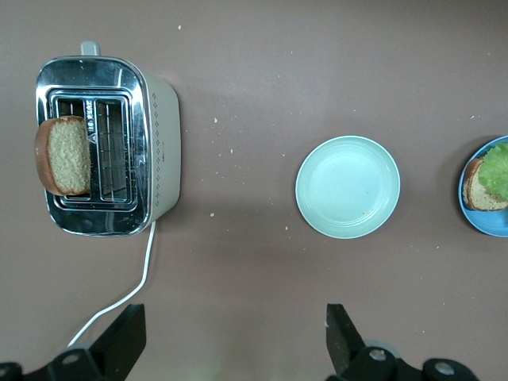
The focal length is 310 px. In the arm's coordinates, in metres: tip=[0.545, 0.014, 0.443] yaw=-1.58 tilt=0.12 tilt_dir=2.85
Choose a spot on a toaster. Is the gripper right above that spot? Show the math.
Toaster: pixel (128, 107)
Where the gripper would land: (258, 179)
Offset right in the picture ≈ -0.166 m
Offset up in the picture ≈ 0.126 m
Picture right, in the arm's axes = (cos(yaw), sin(yaw)) = (cos(-1.58), sin(-1.58)) = (-0.009, -1.000)
Picture up, in the arm's axes = (-sin(yaw), cos(yaw)) = (1.000, -0.009)
Move = offset right × picture right + offset up × picture up = -0.166 × (-0.009, -1.000) + 0.126 × (1.000, -0.009) = (0.127, 0.165) m
New position = tip + move = (0.545, 0.014) + (0.127, 0.165) = (0.672, 0.179) m
Distance to move = √(0.127² + 0.165²) = 0.208 m
Lined up (within 0.02 m)? 0.208 ≥ 0.02, so no
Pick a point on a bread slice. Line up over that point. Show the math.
Bread slice: pixel (62, 150)
Where the gripper would land: (258, 179)
Offset right in the picture ≈ -0.244 m
Offset up in the picture ≈ 0.073 m
Picture right, in the arm's axes = (cos(yaw), sin(yaw)) = (cos(-1.58), sin(-1.58)) = (-0.009, -1.000)
Picture up, in the arm's axes = (-sin(yaw), cos(yaw)) = (1.000, -0.009)
Move = offset right × picture right + offset up × picture up = -0.244 × (-0.009, -1.000) + 0.073 × (1.000, -0.009) = (0.075, 0.243) m
New position = tip + move = (0.545, 0.014) + (0.075, 0.243) = (0.620, 0.257) m
Distance to move = √(0.075² + 0.243²) = 0.254 m
Lined up already (within 0.02 m)? 0.254 ≥ 0.02, so no
